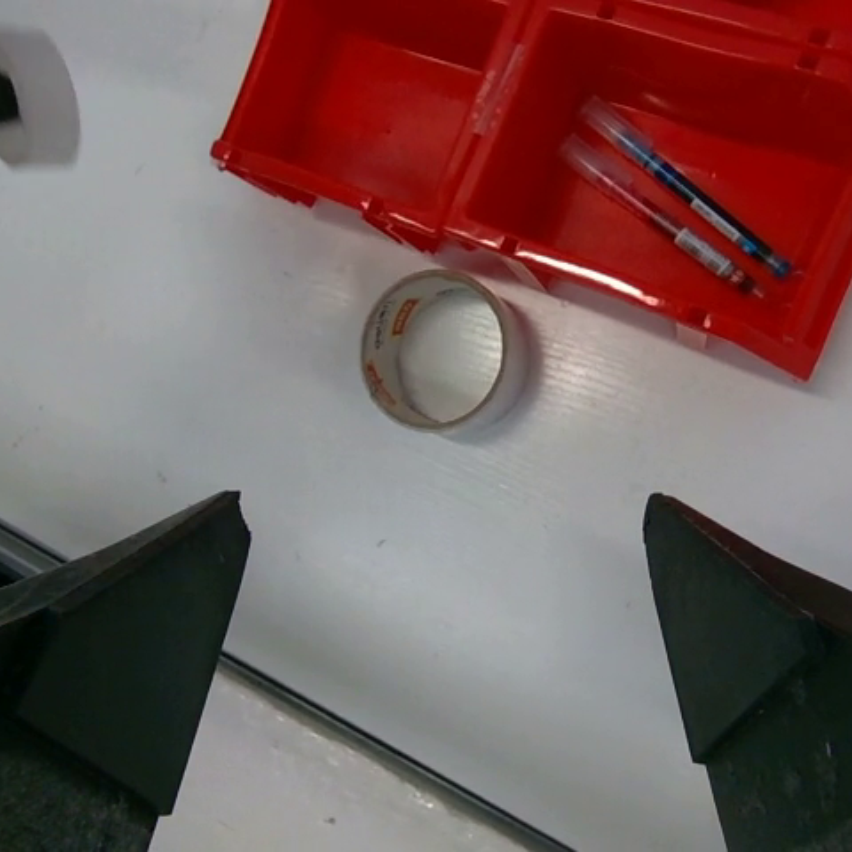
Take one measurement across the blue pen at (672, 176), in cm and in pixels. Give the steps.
Physical size ~ 14.0 cm
Opposite edges: (585, 105), (789, 271)
Size in pixels = sqrt((789 - 585)**2 + (271 - 105)**2) = 263 px
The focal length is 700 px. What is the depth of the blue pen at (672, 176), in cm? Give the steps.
Depth = focal length * physical size / size in pixels = 700 * 14.0 / 263 = 37.3 cm
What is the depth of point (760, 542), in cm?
35.3
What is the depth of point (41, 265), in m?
0.499
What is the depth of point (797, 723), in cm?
8.0
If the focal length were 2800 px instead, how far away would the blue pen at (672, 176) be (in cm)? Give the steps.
Depth = focal length * physical size / size in pixels = 2800 * 14.0 / 263 = 149.0 cm
